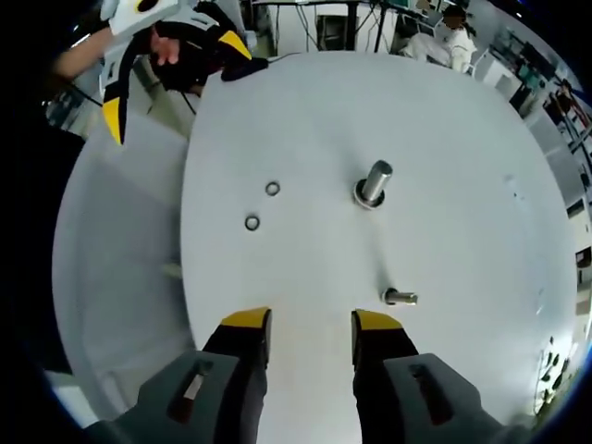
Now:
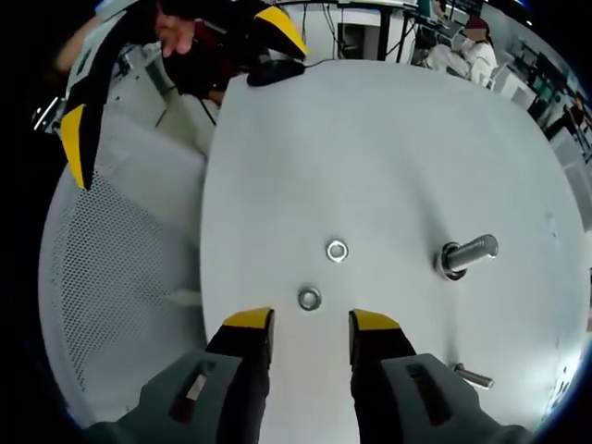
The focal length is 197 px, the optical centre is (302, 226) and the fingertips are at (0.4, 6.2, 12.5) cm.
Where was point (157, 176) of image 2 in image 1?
[151, 153]
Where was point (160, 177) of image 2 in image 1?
[153, 154]
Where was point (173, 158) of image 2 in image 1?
[163, 140]
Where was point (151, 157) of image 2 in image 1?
[147, 139]
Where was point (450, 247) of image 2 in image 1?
[363, 182]
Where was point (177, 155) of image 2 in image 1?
[165, 137]
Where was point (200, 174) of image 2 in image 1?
[183, 152]
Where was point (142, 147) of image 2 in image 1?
[142, 131]
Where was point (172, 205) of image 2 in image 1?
[159, 181]
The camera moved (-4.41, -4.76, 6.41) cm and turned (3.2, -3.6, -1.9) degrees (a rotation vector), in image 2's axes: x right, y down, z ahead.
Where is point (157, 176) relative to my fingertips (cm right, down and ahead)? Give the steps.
Match in image 1: (151, 153)
Lens distortion: too large to triangulate
Estimated depth: about 16.8 cm
Right of the camera: about -15.9 cm
Down from the camera: about -5.5 cm
Offset = (right, down, depth) - fingertips = (-15.9, -5.5, 16.8) - (0.4, 6.2, 12.5) = (-16.3, -11.7, 4.3) cm
Between the fingers? no
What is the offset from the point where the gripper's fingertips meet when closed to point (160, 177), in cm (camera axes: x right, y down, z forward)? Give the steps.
Match in image 1: (153, 154)
Lens distortion: too large to triangulate
Estimated depth: about 17.1 cm
Right of the camera: about -15.7 cm
Down from the camera: about -5.4 cm
Offset = (right, down, depth) - fingertips = (-15.7, -5.4, 17.1) - (0.4, 6.2, 12.5) = (-16.1, -11.6, 4.6) cm
Between the fingers? no
